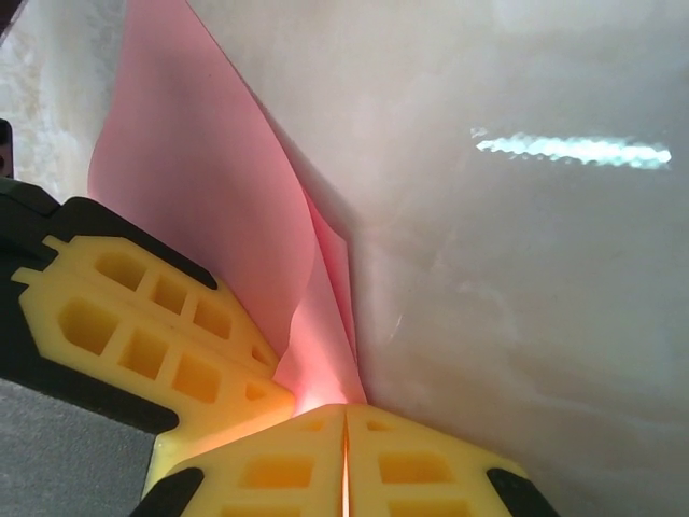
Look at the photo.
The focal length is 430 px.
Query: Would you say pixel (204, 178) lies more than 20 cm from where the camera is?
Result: Nope
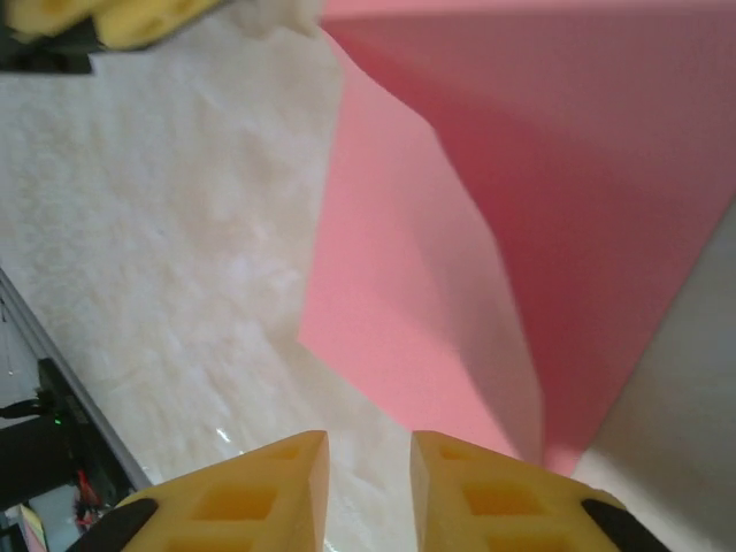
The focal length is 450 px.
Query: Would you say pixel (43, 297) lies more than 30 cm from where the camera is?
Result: Yep
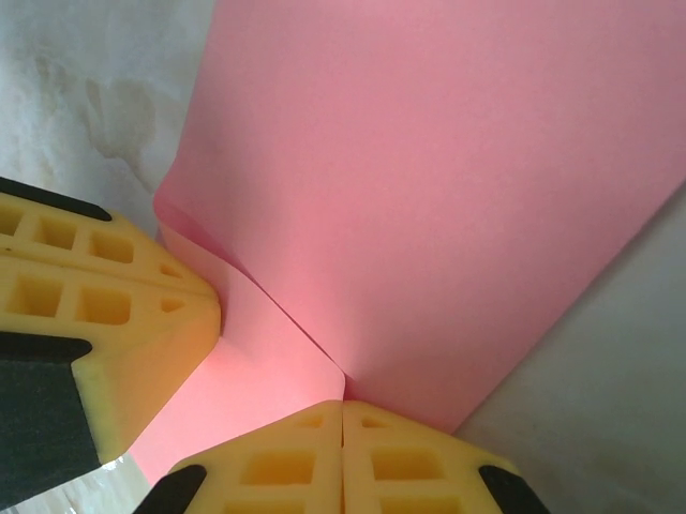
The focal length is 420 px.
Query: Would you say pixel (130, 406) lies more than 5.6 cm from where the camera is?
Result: Yep
